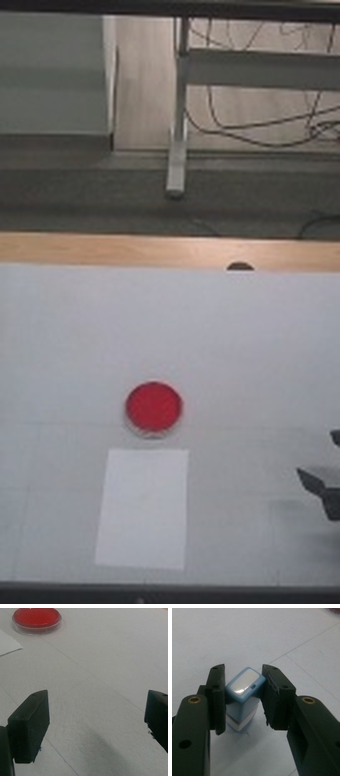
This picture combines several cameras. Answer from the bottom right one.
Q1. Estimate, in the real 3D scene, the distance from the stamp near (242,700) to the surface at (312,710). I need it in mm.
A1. ~39 mm

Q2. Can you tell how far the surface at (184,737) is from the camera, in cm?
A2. ~5 cm

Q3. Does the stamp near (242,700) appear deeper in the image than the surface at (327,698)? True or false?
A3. false

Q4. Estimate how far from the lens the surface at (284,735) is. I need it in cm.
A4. ~13 cm

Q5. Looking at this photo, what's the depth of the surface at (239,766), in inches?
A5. ~5 in

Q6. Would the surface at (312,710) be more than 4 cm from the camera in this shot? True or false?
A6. true

